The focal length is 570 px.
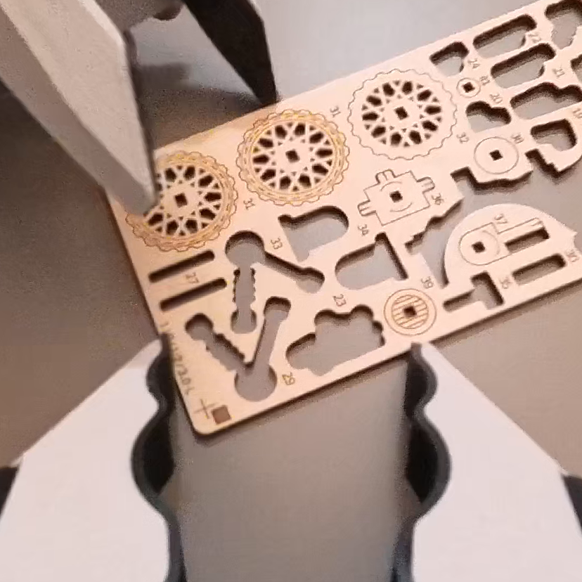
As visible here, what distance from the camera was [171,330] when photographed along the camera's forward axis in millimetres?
161

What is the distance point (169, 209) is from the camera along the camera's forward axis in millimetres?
178

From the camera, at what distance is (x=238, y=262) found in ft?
0.562

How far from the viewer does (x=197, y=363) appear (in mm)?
156

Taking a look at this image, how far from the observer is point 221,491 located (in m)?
0.142

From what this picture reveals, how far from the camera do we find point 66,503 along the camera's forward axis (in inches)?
3.14

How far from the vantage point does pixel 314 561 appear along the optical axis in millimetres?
132

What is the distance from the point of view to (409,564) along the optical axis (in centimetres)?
7.1
